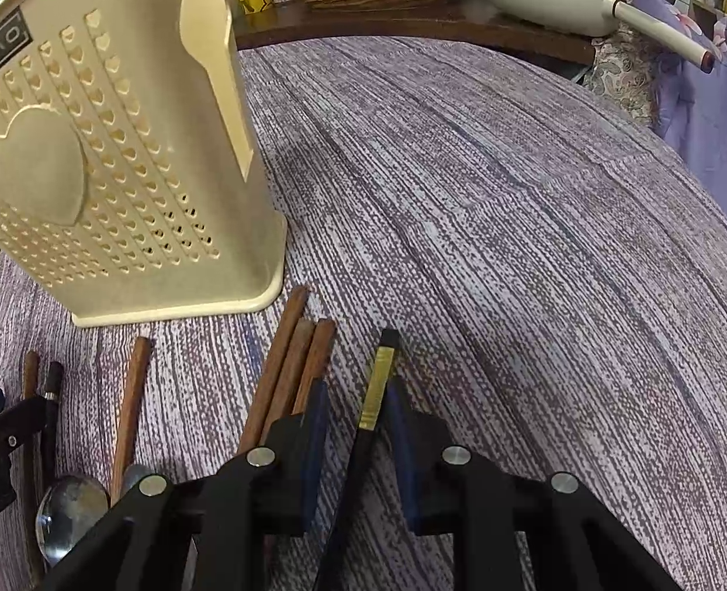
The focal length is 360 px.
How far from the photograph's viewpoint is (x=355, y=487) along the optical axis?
10.8cm

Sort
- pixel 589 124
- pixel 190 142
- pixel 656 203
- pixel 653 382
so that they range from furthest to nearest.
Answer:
1. pixel 589 124
2. pixel 656 203
3. pixel 653 382
4. pixel 190 142

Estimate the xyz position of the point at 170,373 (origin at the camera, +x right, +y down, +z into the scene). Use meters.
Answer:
(-0.085, 0.035, 0.140)

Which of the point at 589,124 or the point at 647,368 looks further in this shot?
the point at 589,124

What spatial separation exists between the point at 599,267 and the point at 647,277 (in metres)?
0.032

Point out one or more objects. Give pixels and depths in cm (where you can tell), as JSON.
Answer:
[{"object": "metal spoon", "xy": [69, 509]}, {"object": "wooden counter", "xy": [414, 23], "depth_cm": 45.3}, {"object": "black-and-gold chopstick", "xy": [376, 392], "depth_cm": 12.6}]

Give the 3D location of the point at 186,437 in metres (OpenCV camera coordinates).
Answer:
(-0.071, 0.057, 0.123)

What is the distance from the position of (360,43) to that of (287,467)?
1.502 feet

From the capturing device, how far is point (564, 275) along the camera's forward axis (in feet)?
0.502

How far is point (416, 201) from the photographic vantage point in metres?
0.186

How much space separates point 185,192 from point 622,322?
18.5 centimetres

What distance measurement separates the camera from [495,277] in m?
0.156

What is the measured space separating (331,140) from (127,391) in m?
0.197

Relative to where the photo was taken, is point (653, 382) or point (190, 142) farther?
point (653, 382)

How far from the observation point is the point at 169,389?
13.6 centimetres

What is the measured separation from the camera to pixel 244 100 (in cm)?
12.4

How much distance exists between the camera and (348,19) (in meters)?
0.477

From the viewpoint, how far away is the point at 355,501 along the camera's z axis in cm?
10.7
